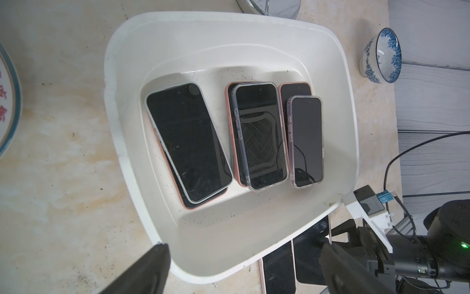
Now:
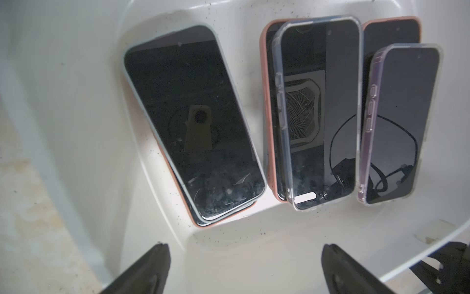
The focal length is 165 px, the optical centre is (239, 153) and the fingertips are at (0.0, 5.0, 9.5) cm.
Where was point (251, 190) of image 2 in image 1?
[223, 180]
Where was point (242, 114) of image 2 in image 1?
[216, 131]
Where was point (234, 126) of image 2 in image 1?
[211, 139]
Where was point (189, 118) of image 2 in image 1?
[183, 133]
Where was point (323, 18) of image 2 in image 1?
[256, 82]
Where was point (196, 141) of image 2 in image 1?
[187, 147]
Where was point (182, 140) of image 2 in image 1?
[178, 147]
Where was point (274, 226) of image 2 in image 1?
[240, 210]
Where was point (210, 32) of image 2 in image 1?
[196, 86]
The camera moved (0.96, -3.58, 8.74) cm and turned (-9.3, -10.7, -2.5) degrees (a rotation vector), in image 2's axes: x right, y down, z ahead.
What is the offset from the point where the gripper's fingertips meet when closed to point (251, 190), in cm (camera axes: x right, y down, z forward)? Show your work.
Match in image 1: (223, 180)
Lens distortion: small
Corrected for the turn = (223, 180) rotated by (9.3, 10.7, 2.5) degrees = (253, 153)
Shift in y = 153 − 190 = -37 px
Pixels from centre = 153 − 153 = 0 px
Depth = (focal length × move down − pixels from centre × move ahead) ÷ shift = (165 × (-3.58) − 0 × 8.74) ÷ (-37) = (-590.7 − 0) ÷ (-37) = -590.7 ÷ (-37) = 16.0 cm
Right of the camera ≈ 1.2 cm
Down from the camera ≈ 3.4 cm
Offset = (right, down, depth) − fingertips = (1.2, 3.4, 16.0) − (0.0, 5.0, 9.5) = (1.2, -1.6, 6.5) cm
Would the fingertips close on that exact spot? no
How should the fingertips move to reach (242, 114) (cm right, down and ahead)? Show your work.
Match in image 1: (216, 131)
Lens distortion: small
Corrected for the turn = (216, 131) rotated by (9.3, 10.7, 2.5) degrees = (248, 103)
Shift in y = 103 − 114 = -11 px
Pixels from centre = 103 − 153 = -50 px
Depth = (focal length × move down − pixels from centre × move ahead) ÷ shift = (165 × (-3.58) − (-50) × 8.74) ÷ (-11) = (-590.7 − (-437)) ÷ (-11) = -153.7 ÷ (-11) = 14.0 cm
Right of the camera ≈ 0.3 cm
Down from the camera ≈ -3.1 cm
Offset = (right, down, depth) − fingertips = (0.3, -3.1, 14.0) − (0.0, 5.0, 9.5) = (0.3, -8.1, 4.5) cm
Would the fingertips close on that exact spot? no
